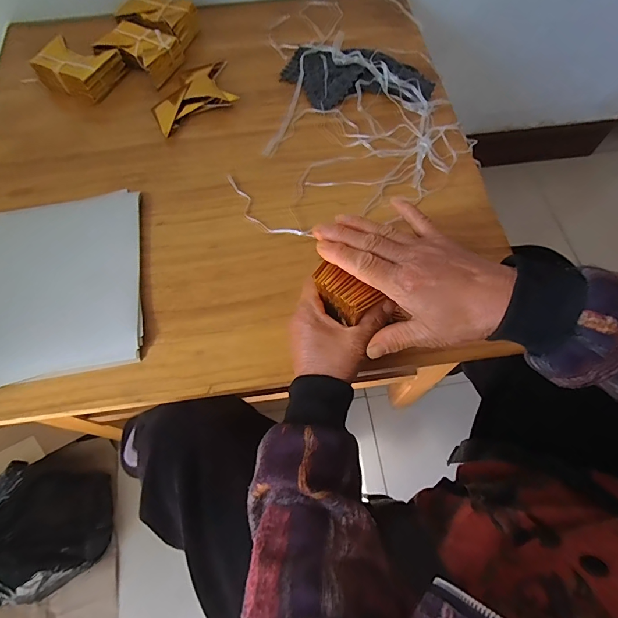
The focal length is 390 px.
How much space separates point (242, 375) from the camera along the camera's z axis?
398 mm

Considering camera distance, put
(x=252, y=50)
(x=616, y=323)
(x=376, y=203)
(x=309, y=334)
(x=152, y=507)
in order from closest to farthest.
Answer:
(x=616, y=323) < (x=309, y=334) < (x=152, y=507) < (x=376, y=203) < (x=252, y=50)

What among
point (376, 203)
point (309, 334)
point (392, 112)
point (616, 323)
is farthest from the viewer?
point (392, 112)

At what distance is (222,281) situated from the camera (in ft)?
1.460

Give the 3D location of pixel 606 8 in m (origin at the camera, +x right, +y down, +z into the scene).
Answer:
(0.639, -0.645, 0.836)

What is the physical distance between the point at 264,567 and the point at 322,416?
0.107m

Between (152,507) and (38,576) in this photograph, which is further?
(38,576)

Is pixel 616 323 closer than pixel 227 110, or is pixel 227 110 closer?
pixel 616 323

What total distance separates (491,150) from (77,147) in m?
1.010

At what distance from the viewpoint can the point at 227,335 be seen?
1.377ft

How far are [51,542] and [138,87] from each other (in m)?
0.732

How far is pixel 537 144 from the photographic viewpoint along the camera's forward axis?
1.057m

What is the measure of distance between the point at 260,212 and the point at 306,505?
331mm

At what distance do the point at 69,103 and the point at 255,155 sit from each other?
297 millimetres

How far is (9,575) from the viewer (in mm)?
607

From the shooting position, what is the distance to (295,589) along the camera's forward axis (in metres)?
0.241

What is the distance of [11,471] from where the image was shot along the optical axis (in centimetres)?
59.6

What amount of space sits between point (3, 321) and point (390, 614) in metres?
0.447

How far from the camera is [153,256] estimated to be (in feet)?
1.494

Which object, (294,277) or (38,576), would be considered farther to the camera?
(38,576)

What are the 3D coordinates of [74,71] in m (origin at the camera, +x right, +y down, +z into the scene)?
(-0.319, -0.323, 0.531)

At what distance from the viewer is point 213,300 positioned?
17.15 inches

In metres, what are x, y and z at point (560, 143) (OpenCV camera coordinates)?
(0.684, -0.451, 1.061)
